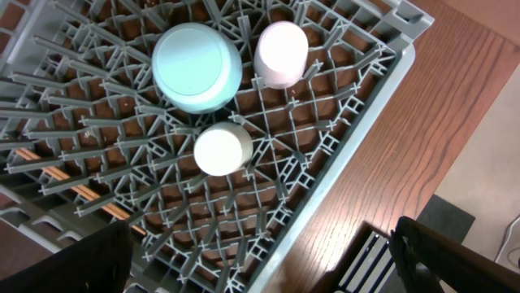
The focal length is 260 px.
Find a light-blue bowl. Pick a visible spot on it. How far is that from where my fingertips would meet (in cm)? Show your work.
Where the fingertips would meet: pixel (257, 242), depth ≈ 9.5 cm
Light-blue bowl: pixel (196, 57), depth ≈ 31.8 cm
Forward = object depth - fingertip depth = 31.8 - 9.5 = 22.3 cm
Right of the fingertips ≈ -7.4 cm
Down from the fingertips ≈ -14.1 cm
Straight-line distance = √(forward² + right² + down²) = √(22.3² + (-7.4)² + (-14.1)²) = 27.4 cm
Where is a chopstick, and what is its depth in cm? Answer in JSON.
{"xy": [87, 194], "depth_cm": 41.3}
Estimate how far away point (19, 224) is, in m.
0.341
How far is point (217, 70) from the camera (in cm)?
31.9
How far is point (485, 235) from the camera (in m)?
1.193
